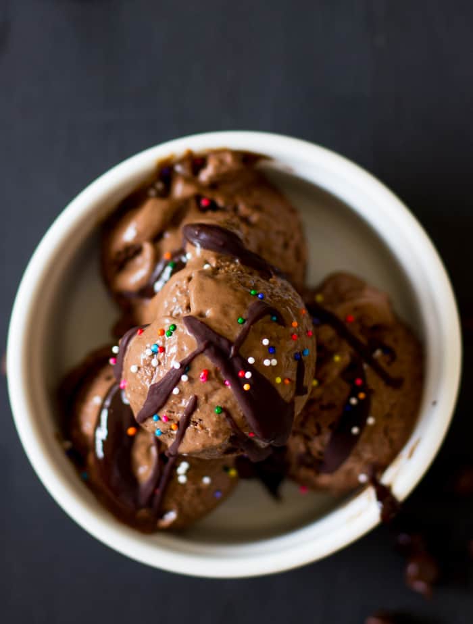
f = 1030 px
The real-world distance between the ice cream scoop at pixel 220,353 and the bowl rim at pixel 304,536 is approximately 8 centimetres.
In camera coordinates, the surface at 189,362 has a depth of 24 centimetres.
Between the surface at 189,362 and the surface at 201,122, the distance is 10 centimetres.
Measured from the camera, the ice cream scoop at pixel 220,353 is 24 centimetres away.
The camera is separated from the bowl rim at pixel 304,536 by 29 centimetres.
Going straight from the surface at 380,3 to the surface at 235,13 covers 4 centimetres.
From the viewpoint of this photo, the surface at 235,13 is 31 centimetres away.
